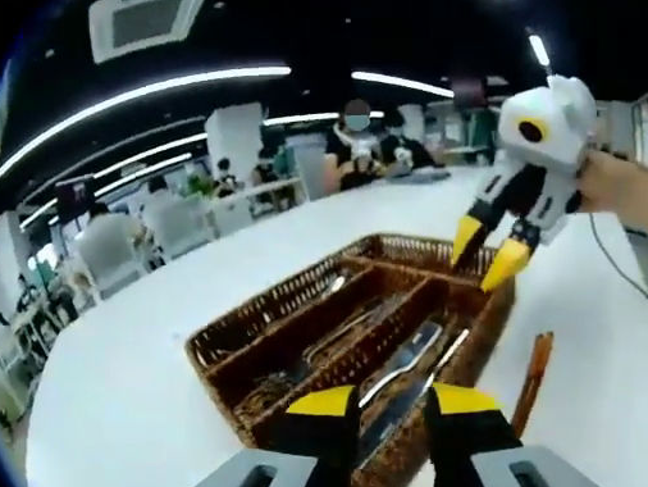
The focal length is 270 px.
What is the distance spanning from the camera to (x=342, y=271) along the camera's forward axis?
1.304 ft

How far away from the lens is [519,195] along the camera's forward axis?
197 millimetres

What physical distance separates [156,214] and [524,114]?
2.142 metres

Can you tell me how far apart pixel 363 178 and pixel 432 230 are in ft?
2.850

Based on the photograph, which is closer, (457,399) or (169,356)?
(457,399)

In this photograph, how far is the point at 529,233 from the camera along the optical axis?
0.170 metres

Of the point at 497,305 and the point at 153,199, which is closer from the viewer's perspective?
the point at 497,305

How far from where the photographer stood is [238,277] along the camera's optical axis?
555mm

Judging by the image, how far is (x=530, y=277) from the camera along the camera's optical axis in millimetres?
299

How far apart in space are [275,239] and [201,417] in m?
0.579

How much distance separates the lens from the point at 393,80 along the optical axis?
358.1 cm

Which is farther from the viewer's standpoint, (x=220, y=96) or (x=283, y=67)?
(x=220, y=96)

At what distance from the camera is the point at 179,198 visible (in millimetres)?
1847

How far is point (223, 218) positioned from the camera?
232.7 cm

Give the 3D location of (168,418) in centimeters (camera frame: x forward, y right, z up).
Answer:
(21.7, -18.6, -17.9)

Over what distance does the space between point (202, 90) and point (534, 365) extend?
424.2cm

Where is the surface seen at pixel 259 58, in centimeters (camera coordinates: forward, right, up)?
(279.9, -94.8, 234.0)
